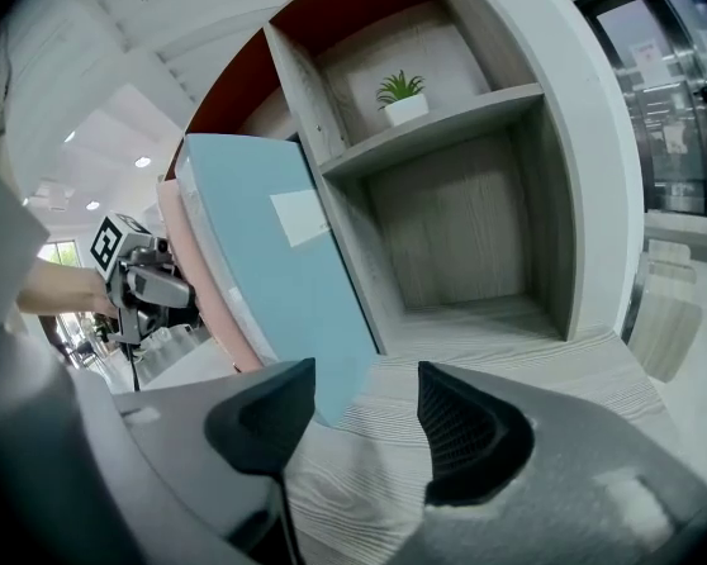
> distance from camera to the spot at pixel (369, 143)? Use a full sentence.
The depth of the spot at pixel (369, 143) is 16.7 cm.
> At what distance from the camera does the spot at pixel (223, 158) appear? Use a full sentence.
The camera sees the spot at pixel (223, 158) at a depth of 12.8 cm.
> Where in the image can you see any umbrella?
I can't tell, because I don't see any umbrella.
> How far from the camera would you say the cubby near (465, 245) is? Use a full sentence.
The picture puts the cubby near (465, 245) at a depth of 28.3 cm.
